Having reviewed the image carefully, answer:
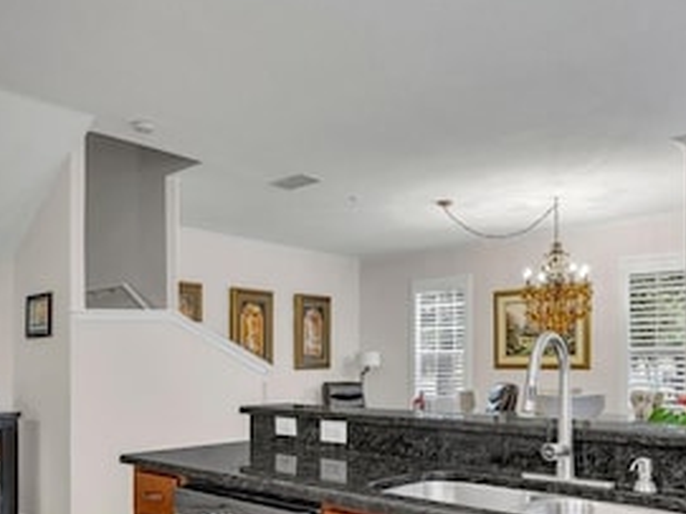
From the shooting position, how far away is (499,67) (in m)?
3.60

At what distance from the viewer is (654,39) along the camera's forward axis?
3.35 m

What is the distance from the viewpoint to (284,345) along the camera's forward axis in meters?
8.15

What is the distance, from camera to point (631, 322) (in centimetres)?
712

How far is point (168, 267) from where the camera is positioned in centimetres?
533

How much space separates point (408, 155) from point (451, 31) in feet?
5.79

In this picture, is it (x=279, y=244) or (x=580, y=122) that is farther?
(x=279, y=244)

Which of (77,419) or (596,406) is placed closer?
(77,419)

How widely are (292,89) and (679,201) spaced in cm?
430

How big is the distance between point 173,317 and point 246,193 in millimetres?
1695

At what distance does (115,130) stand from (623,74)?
2951 mm

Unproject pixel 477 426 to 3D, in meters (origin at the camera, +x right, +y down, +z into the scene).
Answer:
(0.41, 0.54, 2.07)

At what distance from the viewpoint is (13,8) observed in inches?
115

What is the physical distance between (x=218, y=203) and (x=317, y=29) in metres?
3.30

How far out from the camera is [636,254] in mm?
7218

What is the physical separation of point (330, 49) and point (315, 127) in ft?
3.35

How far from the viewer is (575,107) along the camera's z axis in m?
4.15

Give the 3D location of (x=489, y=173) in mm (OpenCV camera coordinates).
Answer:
(1105, -594, 5426)

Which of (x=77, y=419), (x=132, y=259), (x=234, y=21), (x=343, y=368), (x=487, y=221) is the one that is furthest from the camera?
(x=343, y=368)

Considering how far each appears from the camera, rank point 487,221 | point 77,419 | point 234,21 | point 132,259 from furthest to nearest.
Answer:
point 487,221
point 132,259
point 77,419
point 234,21

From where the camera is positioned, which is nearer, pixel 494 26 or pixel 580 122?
pixel 494 26

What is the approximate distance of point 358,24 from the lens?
10.3 feet

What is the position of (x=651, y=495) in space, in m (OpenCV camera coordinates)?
(0.79, 0.62, 1.70)
